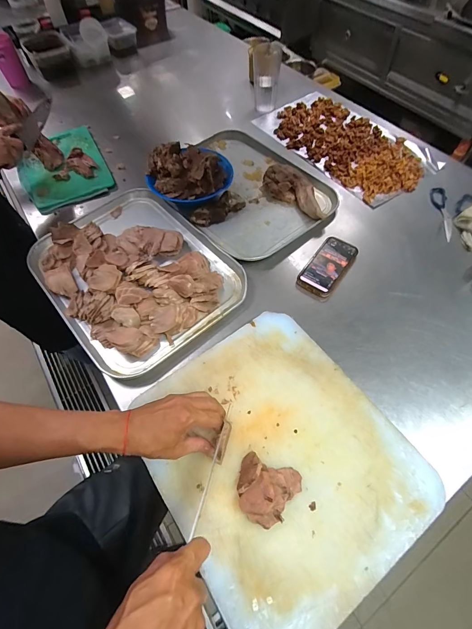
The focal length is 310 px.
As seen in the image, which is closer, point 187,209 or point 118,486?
point 118,486

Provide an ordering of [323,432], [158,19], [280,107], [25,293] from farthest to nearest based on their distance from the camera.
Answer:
[158,19], [280,107], [25,293], [323,432]

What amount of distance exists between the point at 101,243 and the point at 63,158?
391 millimetres

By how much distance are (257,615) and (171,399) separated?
11.15 inches

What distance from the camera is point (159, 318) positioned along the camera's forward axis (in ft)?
2.065

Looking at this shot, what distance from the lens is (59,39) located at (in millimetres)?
1263

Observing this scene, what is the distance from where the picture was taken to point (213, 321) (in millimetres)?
642

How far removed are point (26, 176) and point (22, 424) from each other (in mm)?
876

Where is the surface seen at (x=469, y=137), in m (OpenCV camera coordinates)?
(1.378, -1.045, 1.841)

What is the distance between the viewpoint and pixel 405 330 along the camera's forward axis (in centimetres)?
64.8

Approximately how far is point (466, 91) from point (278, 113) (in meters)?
1.430

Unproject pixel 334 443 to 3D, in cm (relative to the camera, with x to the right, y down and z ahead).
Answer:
(15.3, 19.9, 48.8)

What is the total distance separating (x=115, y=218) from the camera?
0.818 m

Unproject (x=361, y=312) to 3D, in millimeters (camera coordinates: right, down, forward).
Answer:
(267, -5, 667)

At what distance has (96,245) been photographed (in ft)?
2.399

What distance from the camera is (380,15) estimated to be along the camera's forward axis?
2.034 meters

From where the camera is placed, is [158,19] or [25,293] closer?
[25,293]

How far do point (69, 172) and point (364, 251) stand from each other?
2.768ft

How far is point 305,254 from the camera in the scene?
746 mm

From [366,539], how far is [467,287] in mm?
583

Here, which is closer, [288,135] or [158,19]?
[288,135]

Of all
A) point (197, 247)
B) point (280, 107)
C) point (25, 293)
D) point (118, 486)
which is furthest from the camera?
point (280, 107)

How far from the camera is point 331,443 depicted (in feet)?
1.599
